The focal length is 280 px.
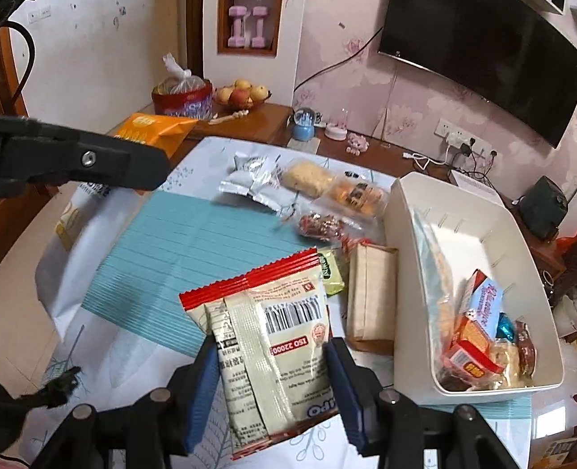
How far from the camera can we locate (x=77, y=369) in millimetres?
209

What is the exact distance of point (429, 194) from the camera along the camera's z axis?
0.391 metres

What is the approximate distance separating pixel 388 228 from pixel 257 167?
8.17 inches

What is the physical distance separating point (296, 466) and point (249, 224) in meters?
0.307

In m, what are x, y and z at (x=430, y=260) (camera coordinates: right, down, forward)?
(0.142, 0.022, 0.246)

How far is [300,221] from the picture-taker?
0.371 m

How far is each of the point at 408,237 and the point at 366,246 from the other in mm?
52

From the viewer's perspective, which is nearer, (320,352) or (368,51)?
(320,352)

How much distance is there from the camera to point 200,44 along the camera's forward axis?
7.129ft

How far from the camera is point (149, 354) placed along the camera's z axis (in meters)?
0.240

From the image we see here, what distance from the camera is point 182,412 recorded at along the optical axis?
0.062 meters

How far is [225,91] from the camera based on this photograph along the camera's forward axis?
1006mm

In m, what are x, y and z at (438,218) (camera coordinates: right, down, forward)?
(0.256, -0.034, 0.418)

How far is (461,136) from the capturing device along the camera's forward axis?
1.136 meters

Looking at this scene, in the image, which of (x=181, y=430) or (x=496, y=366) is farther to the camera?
(x=496, y=366)

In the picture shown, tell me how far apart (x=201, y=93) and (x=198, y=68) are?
2.009 meters

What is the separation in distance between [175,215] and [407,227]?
31.6 cm

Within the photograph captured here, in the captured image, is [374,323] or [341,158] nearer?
[374,323]

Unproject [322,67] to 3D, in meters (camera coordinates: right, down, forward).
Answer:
(0.166, -0.803, 1.121)

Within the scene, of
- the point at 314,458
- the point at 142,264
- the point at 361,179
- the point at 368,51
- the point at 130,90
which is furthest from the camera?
the point at 130,90

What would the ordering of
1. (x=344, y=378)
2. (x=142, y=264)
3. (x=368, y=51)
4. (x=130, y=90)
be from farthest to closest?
(x=130, y=90), (x=368, y=51), (x=142, y=264), (x=344, y=378)

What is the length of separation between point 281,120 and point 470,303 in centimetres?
97.1

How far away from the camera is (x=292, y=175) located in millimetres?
427
